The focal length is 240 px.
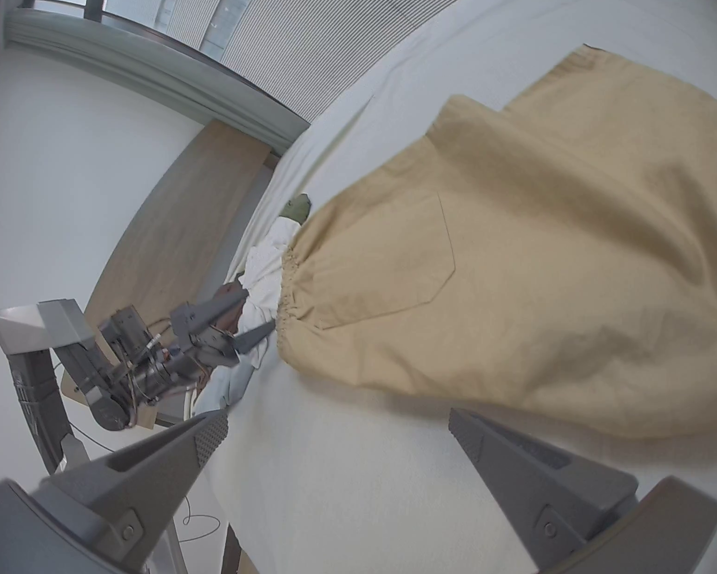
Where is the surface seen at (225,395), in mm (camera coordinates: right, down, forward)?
(-241, 199, 379)

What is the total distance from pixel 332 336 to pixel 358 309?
0.036 meters

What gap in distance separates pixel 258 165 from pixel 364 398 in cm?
133.2

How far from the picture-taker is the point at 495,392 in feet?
0.347

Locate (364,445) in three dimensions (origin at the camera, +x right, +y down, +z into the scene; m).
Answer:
(0.006, 0.124, 0.168)

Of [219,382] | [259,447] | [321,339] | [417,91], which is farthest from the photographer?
[219,382]

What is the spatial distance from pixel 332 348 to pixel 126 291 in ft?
3.175

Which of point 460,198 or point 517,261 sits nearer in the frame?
point 517,261

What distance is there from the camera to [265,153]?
1.198 meters

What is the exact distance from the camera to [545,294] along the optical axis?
0.120 m

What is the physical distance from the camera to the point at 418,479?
12.7cm

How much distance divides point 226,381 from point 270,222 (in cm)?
47.3

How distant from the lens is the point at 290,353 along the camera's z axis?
232 millimetres

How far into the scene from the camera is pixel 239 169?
1078mm

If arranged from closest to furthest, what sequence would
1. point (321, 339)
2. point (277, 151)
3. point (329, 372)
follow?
1. point (329, 372)
2. point (321, 339)
3. point (277, 151)

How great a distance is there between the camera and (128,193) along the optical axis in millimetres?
760

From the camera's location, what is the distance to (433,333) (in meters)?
0.151

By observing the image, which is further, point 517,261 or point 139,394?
point 139,394

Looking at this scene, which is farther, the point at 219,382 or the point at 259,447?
the point at 219,382

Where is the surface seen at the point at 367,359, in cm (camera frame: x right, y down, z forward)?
(0.7, 5.2, 16.9)

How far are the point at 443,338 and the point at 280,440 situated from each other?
0.752 ft

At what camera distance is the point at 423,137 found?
0.719 ft

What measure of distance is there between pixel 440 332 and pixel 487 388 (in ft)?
0.153
